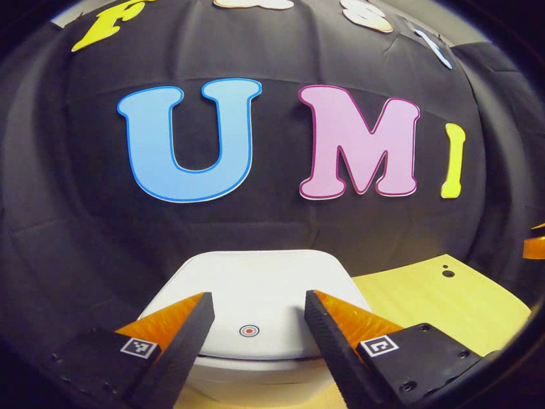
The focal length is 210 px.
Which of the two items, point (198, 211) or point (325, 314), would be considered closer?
point (325, 314)

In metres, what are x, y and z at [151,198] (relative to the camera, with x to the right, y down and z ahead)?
(-0.292, -0.018, 0.441)

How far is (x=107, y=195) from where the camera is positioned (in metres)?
0.420

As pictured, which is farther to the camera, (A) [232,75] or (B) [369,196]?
(B) [369,196]

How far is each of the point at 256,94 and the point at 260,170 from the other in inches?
7.75

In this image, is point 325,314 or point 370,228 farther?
point 370,228

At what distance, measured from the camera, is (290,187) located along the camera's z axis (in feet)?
1.574

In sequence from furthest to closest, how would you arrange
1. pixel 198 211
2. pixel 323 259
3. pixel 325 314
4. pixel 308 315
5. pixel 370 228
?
pixel 370 228 > pixel 198 211 > pixel 323 259 > pixel 308 315 > pixel 325 314

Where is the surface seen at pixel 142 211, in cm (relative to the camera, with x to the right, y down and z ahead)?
(-32.7, 1.8, 45.3)

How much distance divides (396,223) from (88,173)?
0.896m

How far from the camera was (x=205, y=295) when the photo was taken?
13.3 centimetres

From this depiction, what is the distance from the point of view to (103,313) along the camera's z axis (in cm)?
48.2

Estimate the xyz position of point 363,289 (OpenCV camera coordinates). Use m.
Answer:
(0.286, 0.295, 0.552)

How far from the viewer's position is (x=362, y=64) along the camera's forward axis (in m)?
0.381

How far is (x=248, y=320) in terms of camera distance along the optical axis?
5.78 inches

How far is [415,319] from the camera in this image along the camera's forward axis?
1.226 feet

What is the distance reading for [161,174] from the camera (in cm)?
41.7

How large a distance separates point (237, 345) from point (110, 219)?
0.545m

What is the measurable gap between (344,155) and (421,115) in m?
0.310

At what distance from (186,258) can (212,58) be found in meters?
0.587

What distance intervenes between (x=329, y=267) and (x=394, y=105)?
494mm

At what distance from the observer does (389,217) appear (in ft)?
1.758

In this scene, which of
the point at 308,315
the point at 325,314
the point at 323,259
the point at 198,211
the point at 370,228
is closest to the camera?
the point at 325,314
